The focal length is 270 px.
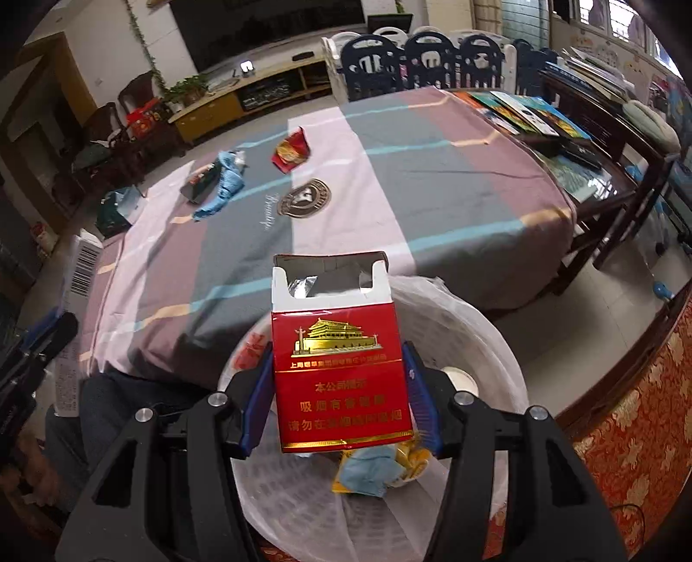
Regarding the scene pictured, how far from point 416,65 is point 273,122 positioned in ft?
3.96

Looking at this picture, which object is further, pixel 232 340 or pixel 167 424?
pixel 232 340

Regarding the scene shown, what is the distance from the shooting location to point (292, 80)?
1792 millimetres

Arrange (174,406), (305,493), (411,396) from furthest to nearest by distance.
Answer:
(174,406)
(305,493)
(411,396)

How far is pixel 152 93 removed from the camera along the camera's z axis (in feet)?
5.47

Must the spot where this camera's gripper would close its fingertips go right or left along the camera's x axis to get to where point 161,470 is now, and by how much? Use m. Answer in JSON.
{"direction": "left", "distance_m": 0.053}

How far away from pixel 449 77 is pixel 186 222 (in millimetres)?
1722

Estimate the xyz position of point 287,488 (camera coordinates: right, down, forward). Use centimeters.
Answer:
(-6.0, 22.6, 21.9)

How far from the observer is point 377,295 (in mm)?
119

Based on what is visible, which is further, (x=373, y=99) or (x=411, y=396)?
(x=373, y=99)

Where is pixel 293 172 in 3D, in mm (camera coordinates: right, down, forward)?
(-84, -184, 422)

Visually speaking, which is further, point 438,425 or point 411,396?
point 411,396

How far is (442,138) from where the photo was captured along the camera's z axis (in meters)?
0.41

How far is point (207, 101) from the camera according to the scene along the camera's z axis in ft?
5.46

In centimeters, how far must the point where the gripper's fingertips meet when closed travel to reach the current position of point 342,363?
2.4

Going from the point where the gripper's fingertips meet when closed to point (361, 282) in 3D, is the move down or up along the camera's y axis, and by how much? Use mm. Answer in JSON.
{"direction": "up", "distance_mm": 35}

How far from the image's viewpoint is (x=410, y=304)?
24.8cm

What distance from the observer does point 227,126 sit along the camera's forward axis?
2005 millimetres

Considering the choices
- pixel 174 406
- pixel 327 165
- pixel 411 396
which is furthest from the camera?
pixel 327 165

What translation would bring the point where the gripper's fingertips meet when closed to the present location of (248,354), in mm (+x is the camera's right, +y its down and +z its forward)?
(-95, 37, 117)

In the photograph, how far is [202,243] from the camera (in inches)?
14.54

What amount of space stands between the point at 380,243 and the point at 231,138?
214.8cm

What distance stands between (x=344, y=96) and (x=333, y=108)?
1.09 m

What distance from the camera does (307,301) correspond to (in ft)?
0.39

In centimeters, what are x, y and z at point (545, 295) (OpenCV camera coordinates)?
(64.0, 4.8, 66.0)

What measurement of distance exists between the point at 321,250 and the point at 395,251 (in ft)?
0.28

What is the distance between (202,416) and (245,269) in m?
0.27
